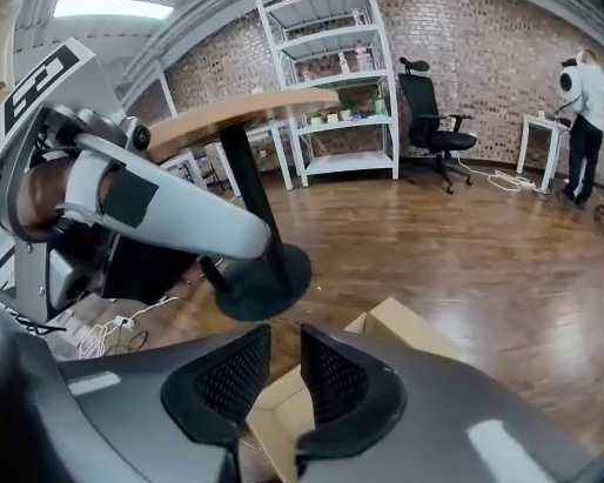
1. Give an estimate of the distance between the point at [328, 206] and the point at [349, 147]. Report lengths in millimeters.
Roughly 1242 millimeters in a straight line.
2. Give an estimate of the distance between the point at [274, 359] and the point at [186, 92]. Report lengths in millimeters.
Roughly 3763 millimeters in a straight line.
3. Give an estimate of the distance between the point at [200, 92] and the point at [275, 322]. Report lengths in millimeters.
Roughly 3392 millimeters in a straight line.
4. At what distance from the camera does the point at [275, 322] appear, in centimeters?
The depth is 72.2 centimeters.
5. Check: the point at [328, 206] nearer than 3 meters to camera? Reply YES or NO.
YES
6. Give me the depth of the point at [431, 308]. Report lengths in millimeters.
635 millimeters.
